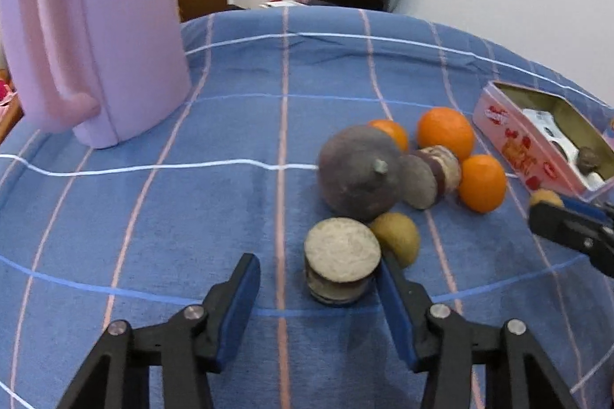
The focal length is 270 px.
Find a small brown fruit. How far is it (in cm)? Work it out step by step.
Position in the image: (396, 238)
Edges: (384, 213), (414, 263)
Size in the image = sqrt((414 - 384)^2 + (263 - 213)^2) = 58 px
True size ≈ 2.9 cm
Distance = focal length * true size / size in the image = 270 * 2.9 / 58 = 13.5 cm
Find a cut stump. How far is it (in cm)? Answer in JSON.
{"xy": [342, 264], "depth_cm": 10.7}
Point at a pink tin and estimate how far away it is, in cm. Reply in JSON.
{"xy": [515, 149], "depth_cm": 19.5}
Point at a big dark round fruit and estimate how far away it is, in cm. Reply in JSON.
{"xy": [359, 172], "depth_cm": 12.5}
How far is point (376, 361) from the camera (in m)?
0.102
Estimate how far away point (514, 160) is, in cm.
19.8
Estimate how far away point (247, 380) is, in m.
0.091
